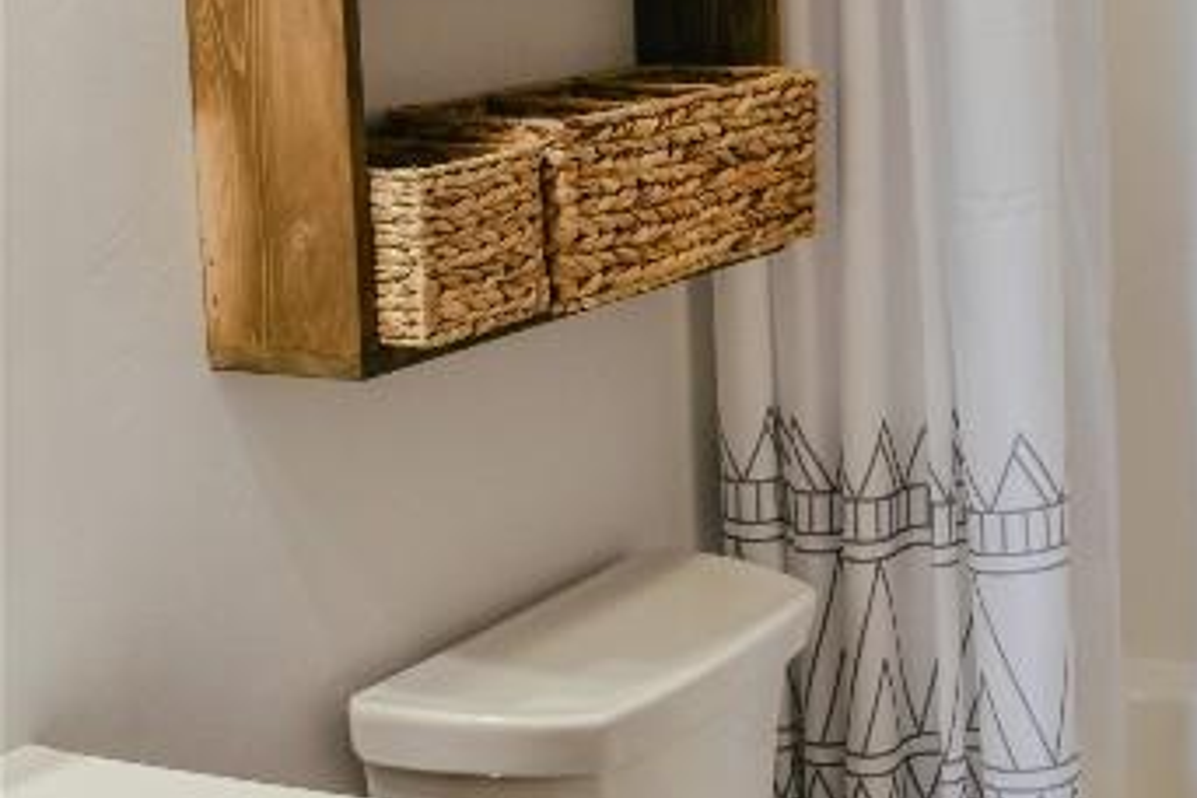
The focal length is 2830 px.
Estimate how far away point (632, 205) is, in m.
2.270
